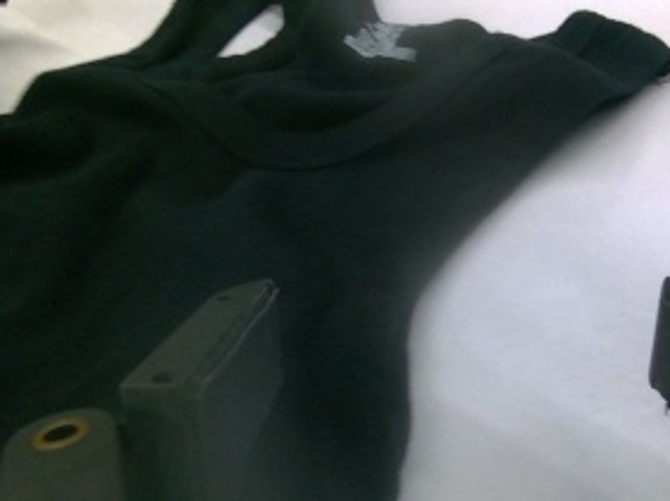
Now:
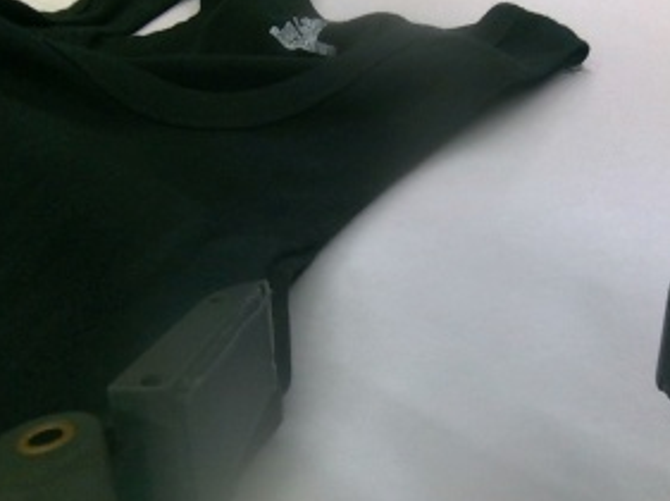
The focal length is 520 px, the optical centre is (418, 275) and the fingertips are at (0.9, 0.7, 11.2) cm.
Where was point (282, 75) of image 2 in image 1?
[367, 106]
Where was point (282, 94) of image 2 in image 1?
[368, 125]
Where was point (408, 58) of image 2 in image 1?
[492, 77]
